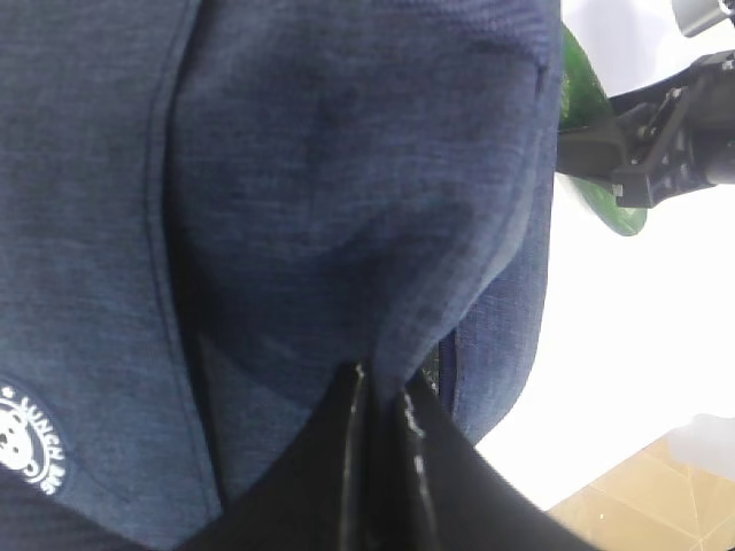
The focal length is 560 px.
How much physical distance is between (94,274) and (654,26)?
0.424m

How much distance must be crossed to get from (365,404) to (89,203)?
0.071 meters

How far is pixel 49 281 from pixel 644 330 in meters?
0.413

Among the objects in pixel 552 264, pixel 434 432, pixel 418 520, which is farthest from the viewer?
pixel 552 264

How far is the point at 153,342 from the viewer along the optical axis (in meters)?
0.123

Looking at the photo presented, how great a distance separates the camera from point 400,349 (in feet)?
0.360

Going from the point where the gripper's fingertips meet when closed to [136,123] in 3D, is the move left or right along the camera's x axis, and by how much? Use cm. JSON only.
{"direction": "left", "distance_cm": 5.0}

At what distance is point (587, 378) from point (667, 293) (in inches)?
3.92

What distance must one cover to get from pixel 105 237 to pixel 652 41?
0.417 m

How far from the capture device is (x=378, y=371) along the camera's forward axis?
0.109m

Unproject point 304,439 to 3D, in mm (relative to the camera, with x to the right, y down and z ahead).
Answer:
(-10, 28, 86)

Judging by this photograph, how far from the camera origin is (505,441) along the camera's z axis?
37.4 centimetres

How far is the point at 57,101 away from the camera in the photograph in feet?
0.389

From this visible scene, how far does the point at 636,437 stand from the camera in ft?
1.406

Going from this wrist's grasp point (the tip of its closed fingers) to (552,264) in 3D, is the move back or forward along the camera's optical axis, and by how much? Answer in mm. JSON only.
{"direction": "forward", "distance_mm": 263}

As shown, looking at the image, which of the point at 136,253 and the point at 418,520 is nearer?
the point at 418,520

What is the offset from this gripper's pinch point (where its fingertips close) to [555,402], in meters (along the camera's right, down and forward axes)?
(0.127, 0.068, 0.270)

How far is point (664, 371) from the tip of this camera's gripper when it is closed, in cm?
39.4

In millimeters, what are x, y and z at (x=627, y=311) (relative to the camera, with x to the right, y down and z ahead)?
(190, 40, 417)

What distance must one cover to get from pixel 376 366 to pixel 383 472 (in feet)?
0.065

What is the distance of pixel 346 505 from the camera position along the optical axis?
70 mm

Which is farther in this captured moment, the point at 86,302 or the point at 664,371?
the point at 664,371

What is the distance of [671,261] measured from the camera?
435mm

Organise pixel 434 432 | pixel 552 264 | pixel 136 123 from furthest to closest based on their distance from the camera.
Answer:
1. pixel 552 264
2. pixel 136 123
3. pixel 434 432

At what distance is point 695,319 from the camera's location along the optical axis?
1.481 ft

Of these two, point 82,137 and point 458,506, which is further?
point 82,137

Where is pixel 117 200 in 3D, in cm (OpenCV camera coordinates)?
(-5.2, -1.2, 11.8)
